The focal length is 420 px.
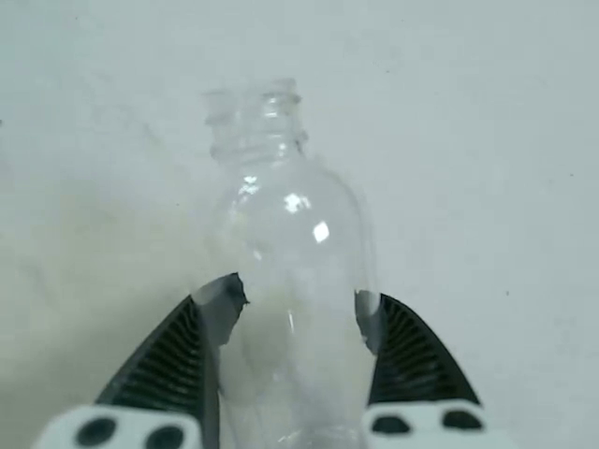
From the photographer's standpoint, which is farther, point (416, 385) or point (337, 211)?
point (337, 211)

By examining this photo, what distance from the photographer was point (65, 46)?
13.9 cm

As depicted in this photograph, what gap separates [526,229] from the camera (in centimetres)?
19.1

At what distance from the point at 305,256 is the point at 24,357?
87mm

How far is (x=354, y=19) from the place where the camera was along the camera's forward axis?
0.598ft

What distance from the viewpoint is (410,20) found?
19.3 cm

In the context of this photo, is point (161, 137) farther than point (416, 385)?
Yes

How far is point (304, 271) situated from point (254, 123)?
0.056 meters

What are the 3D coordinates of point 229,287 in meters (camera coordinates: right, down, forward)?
(-0.024, 0.019, 0.127)

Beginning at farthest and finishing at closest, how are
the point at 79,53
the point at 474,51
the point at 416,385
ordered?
the point at 474,51 > the point at 79,53 > the point at 416,385

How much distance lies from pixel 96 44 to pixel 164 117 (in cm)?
3.2

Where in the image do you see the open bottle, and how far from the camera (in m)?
[282,215], 0.145 m

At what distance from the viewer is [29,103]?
0.431 ft

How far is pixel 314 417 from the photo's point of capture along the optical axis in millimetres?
136

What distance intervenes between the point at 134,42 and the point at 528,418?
207 mm

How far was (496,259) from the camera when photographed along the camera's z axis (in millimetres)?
182

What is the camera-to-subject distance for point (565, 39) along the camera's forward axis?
22.8cm

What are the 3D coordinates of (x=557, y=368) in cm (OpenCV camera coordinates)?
(10.6, 6.1, 18.1)
